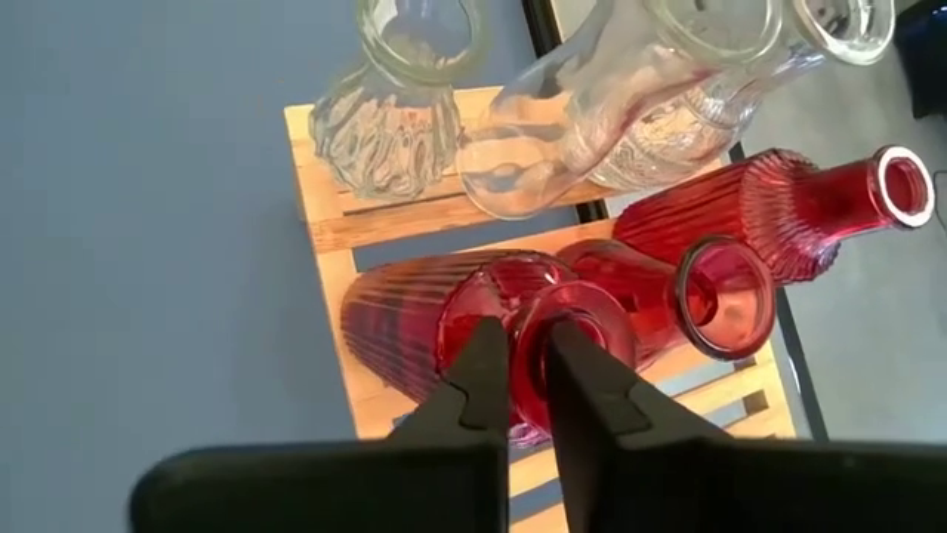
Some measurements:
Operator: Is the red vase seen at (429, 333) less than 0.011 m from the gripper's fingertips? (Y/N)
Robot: N
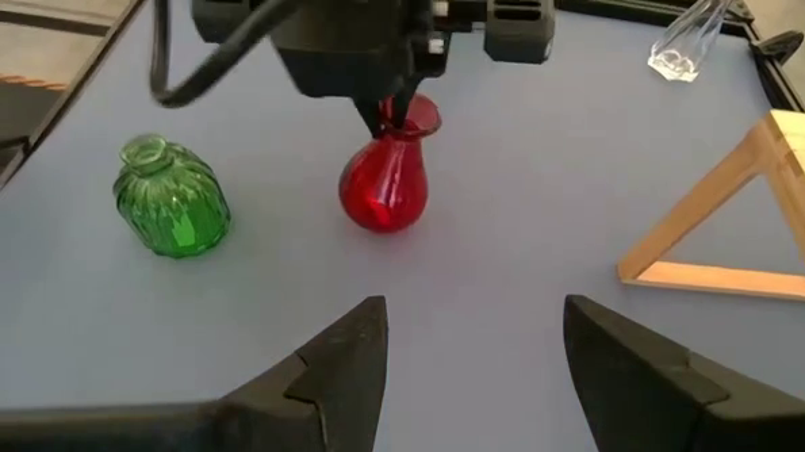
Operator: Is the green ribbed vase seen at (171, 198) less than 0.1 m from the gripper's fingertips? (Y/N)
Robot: N
